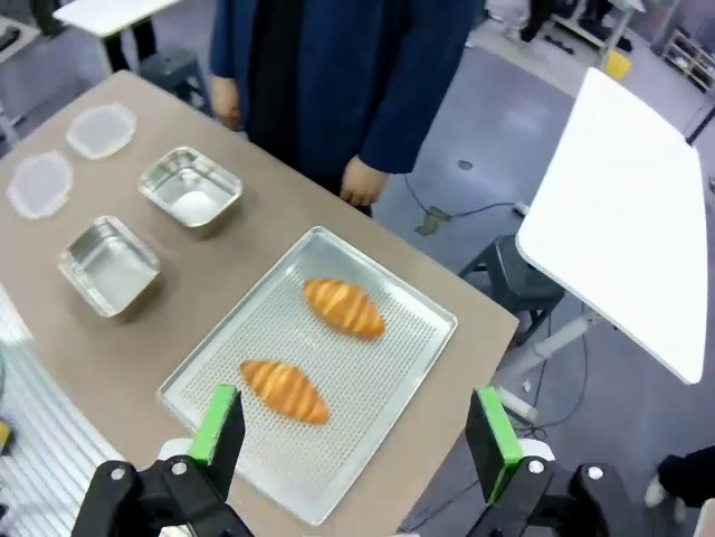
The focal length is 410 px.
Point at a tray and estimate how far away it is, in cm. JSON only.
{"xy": [392, 386], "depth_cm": 61.0}
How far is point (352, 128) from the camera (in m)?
0.71
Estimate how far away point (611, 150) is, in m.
1.03
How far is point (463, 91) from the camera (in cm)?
253.3
